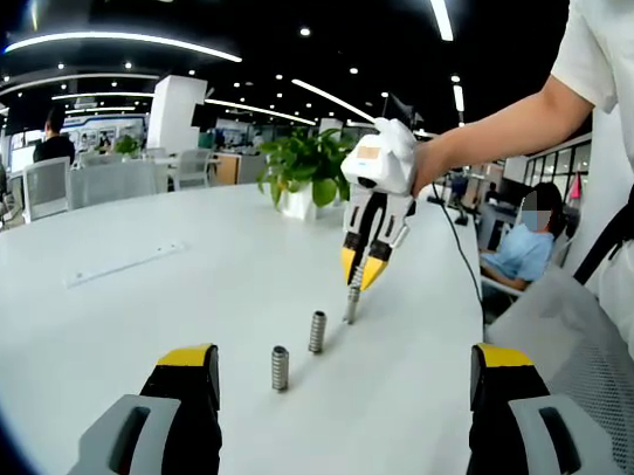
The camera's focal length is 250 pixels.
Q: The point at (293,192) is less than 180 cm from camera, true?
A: yes
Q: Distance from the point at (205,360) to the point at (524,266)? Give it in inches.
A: 47.0 in
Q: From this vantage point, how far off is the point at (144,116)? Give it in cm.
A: 452.3 cm
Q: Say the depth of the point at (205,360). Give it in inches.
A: 3.3 in
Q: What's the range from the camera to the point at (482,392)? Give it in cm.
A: 6.2 cm
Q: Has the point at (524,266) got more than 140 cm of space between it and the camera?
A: no
